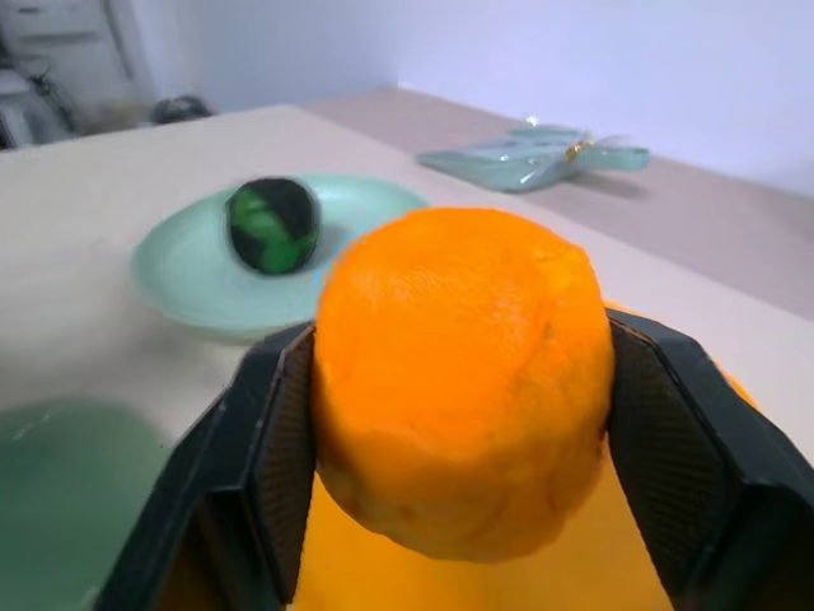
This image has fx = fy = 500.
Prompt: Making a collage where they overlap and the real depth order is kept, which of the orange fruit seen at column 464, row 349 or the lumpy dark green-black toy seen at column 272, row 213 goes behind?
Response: The lumpy dark green-black toy

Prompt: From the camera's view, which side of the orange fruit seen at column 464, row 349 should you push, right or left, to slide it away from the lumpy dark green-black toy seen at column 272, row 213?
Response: Left

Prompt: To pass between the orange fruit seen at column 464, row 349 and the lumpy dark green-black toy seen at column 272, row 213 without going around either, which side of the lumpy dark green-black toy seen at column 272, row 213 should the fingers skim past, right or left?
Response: Right

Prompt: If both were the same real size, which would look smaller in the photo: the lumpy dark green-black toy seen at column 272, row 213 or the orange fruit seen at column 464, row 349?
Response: The lumpy dark green-black toy

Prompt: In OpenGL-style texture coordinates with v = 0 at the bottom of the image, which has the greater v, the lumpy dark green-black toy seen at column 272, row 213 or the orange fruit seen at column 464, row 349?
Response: The lumpy dark green-black toy

